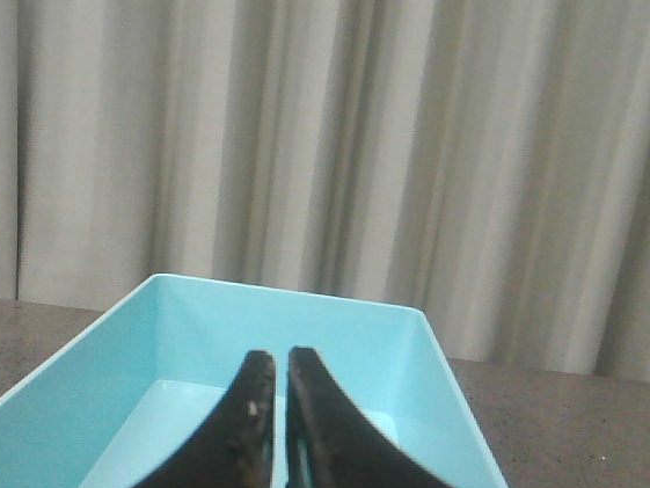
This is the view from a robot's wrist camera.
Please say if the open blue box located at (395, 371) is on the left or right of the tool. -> The answer is right.
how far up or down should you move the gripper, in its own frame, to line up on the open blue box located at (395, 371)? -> Move the gripper 19.7 centimeters down.
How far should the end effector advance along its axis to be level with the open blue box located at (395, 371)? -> 33.2 centimeters or so.
